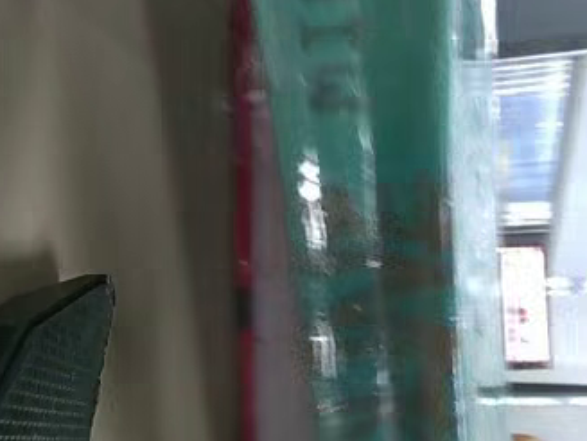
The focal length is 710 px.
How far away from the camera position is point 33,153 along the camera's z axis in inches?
3.80

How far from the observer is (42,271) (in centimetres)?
9.6

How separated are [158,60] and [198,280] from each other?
0.154ft

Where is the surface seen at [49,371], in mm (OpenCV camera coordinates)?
(-27, 17, 77)

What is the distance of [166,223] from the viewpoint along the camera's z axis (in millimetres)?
136

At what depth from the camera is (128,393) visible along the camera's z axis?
0.116 m

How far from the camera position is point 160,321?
131 millimetres

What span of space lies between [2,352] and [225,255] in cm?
10.2

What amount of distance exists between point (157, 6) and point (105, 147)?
41 mm

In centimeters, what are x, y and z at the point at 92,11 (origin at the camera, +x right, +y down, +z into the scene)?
(-3.2, -3.3, 11.4)

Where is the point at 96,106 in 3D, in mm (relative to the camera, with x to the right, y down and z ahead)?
(-31, -18, 113)

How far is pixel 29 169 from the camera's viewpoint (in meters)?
0.095

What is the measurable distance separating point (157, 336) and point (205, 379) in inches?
1.18

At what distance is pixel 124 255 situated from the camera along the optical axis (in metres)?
0.118

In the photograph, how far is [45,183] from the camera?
0.099 meters

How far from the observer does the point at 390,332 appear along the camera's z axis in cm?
10.1
